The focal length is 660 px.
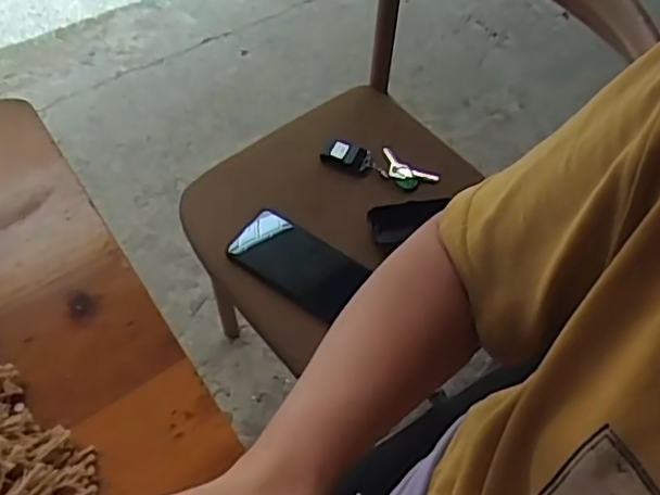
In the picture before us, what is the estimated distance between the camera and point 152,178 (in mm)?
1313

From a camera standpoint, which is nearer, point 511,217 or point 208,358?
point 511,217

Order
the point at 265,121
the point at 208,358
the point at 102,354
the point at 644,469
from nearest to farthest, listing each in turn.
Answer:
the point at 644,469
the point at 102,354
the point at 208,358
the point at 265,121

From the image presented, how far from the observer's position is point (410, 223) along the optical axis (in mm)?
759

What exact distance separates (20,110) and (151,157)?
2.918ft

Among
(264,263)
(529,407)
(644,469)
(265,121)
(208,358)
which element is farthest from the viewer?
(265,121)

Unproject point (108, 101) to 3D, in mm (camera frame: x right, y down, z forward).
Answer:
(-473, -312, 1416)

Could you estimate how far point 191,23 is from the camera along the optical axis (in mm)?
1546

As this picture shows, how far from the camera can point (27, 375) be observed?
0.364 metres

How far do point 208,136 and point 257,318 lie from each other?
0.727 metres

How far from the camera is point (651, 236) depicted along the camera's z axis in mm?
242

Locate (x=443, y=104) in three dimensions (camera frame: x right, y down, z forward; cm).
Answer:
(25.6, -32.2, 146.8)

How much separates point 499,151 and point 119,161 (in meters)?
0.793

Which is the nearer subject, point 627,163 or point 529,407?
point 627,163

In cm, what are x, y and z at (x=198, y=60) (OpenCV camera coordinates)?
(-28.8, -41.0, 144.6)

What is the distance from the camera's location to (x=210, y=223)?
30.03 inches

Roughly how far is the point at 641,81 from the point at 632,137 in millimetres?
31

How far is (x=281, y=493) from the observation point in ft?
0.774

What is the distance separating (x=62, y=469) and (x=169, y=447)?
0.171 feet

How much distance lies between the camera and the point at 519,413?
1.024 feet

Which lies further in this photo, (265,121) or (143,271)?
(265,121)

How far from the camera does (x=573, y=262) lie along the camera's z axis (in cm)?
28.1

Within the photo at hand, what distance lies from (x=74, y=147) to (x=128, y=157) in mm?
106
